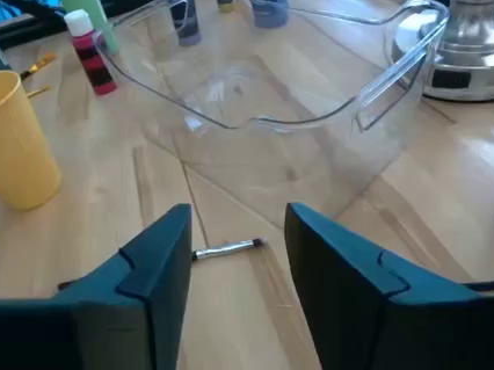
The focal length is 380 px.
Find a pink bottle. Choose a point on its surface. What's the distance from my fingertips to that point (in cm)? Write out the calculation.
Where the fingertips would meet: at (246, 222), depth ≈ 10.9 cm
Pink bottle: at (77, 17), depth ≈ 41.9 cm
Ahead = object depth − fingertip depth = 41.9 − 10.9 = 31.0 cm
Right of the fingertips ≈ -15.8 cm
Down from the fingertips ≈ -17.4 cm
Total distance = √(ahead² + right² + down²) = √(31.0² + (-15.8)² + (-17.4)²) = 38.9 cm
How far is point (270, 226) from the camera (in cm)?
27.9
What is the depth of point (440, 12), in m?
0.355
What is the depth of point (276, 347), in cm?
21.7
